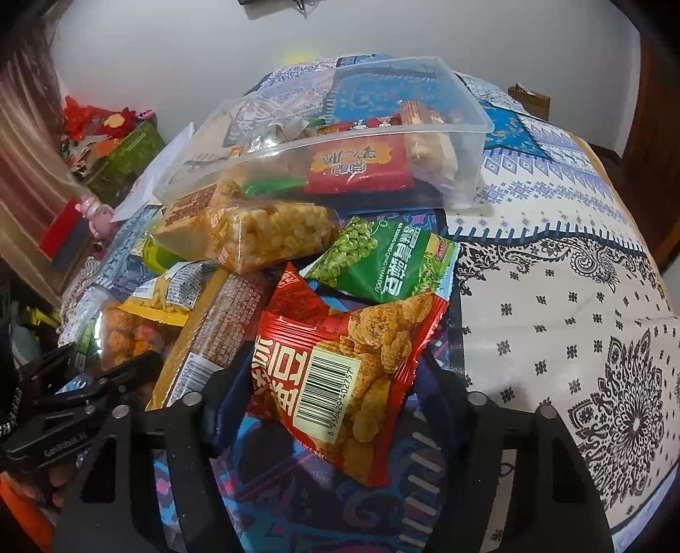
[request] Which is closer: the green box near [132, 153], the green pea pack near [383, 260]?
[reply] the green pea pack
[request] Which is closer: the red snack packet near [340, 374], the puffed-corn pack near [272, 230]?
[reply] the red snack packet
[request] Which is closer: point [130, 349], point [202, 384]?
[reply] point [202, 384]
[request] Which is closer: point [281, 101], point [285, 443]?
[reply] point [285, 443]
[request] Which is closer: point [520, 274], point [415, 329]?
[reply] point [415, 329]
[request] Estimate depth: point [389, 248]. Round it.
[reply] 5in
